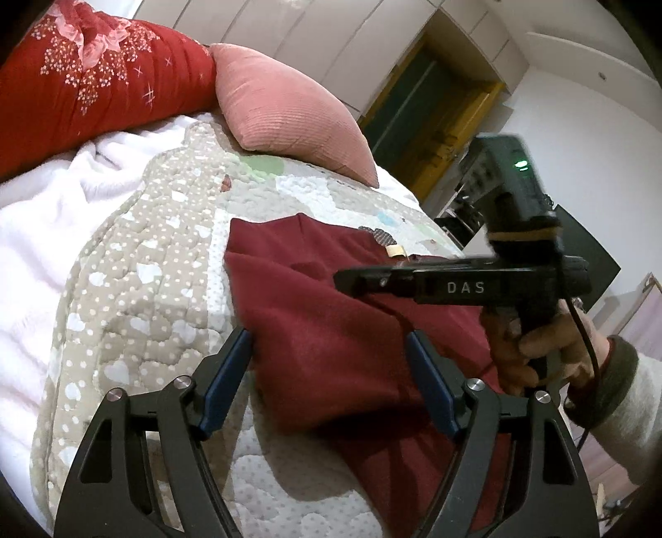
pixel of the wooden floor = not visible
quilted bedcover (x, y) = (137,265)
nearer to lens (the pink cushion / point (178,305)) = point (178,305)
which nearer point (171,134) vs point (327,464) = point (327,464)
